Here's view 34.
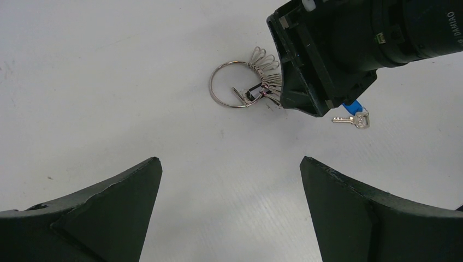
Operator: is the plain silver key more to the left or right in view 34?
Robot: right
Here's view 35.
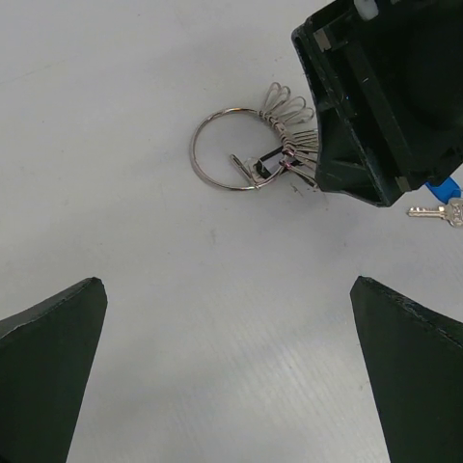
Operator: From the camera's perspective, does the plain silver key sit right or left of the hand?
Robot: right
